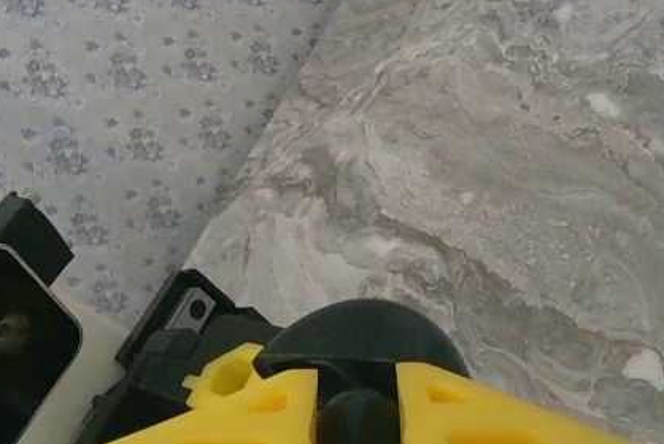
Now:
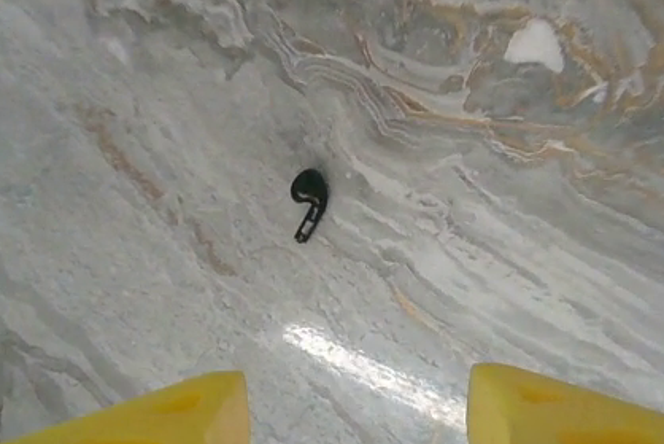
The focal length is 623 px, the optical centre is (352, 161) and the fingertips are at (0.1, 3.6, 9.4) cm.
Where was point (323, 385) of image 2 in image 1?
out of view
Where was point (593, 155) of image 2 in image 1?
out of view
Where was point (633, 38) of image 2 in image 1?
out of view
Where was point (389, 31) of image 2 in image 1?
[546, 340]
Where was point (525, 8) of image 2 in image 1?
[641, 340]
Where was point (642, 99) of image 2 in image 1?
out of view
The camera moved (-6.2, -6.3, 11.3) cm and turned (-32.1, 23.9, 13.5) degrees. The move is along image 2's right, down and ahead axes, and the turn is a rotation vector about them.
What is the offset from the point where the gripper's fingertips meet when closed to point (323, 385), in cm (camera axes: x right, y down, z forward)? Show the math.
In image 1: out of view, so can't triangulate
Estimated depth ≈ 26.7 cm
Right of the camera = (x - centre x) · depth / focal length = (323 - 352) · 26.7 / 623 = -1.2 cm
Down from the camera = (y - centre y) · depth / focal length = (385 - 161) · 26.7 / 623 = 9.6 cm
Offset = (right, down, depth) - fingertips = (-1.2, 9.6, 26.7) - (0.1, 3.6, 9.4) = (-1.3, 6.0, 17.3) cm
Between the fingers? no
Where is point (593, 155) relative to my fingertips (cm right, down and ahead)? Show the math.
In image 1: out of view, so can't triangulate
Estimated depth ≈ 22.0 cm
Right of the camera = (x - centre x) · depth / focal length = (593 - 352) · 22.0 / 623 = 8.5 cm
Down from the camera = (y - centre y) · depth / focal length = (155 - 161) · 22.0 / 623 = -0.2 cm
Offset = (right, down, depth) - fingertips = (8.5, -0.2, 22.0) - (0.1, 3.6, 9.4) = (8.4, -3.8, 12.6) cm
Between the fingers? no
